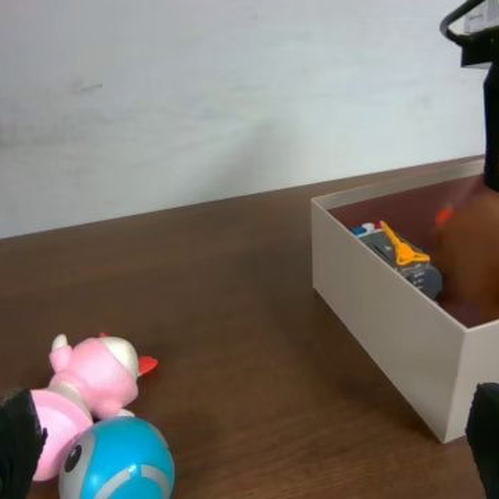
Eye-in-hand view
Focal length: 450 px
the blue ball located at (117, 463) lateral offset (centimeters; use signs: + is left):
6.9
gap fingertips the pink toy located at (99, 368) (centimeters):
23.9
fingertip plane to the blue ball located at (117, 463) (centimeters):
8.1
